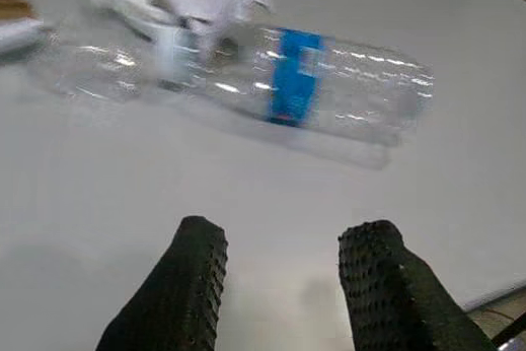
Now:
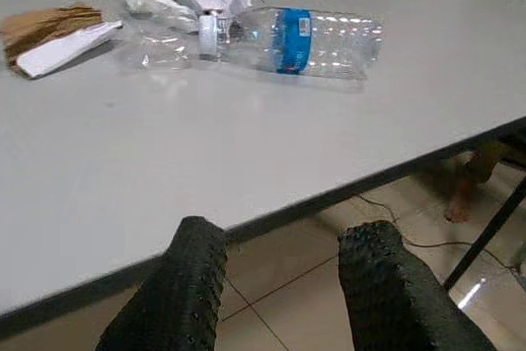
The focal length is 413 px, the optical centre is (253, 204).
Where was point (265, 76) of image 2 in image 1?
[245, 124]
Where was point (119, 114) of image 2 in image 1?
out of view
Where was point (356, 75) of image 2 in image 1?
[381, 140]
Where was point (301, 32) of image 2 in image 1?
[301, 69]
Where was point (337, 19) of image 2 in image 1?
[365, 56]
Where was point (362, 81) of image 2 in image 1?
[389, 149]
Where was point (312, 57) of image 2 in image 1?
[320, 105]
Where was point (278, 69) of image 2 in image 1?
[267, 116]
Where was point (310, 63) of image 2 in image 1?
[316, 113]
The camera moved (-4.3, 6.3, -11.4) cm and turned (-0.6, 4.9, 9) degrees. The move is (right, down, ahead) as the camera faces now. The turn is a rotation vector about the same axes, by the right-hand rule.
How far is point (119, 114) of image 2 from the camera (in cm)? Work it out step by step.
In image 1: out of view, so can't triangulate
Depth by eye ≈ 27.0 cm
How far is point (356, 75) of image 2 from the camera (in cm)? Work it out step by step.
In image 1: (381, 140)
Lens distortion: small
Corrected for the turn = (381, 140) rotated by (0.6, -4.9, -9) degrees = (332, 121)
Parallax in y = 121 - 75 = 46 px
Pixels from centre = 121 - 204 = -83 px
Depth = (focal length * move down - pixels from centre * move ahead) / parallax = (413 * 6.3 - (-83) * (-11.4)) / 46 = (2601.9 - 946.2) / 46 = 1655.7 / 46 = 36.0 cm
